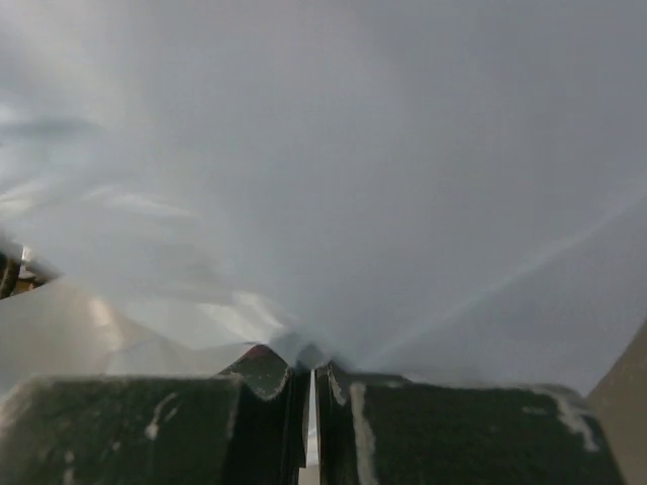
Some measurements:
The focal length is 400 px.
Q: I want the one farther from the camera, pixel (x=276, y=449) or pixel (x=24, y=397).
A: pixel (x=276, y=449)
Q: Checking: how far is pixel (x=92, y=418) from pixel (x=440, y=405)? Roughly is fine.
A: around 1 inch
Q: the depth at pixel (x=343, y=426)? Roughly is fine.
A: around 2 inches
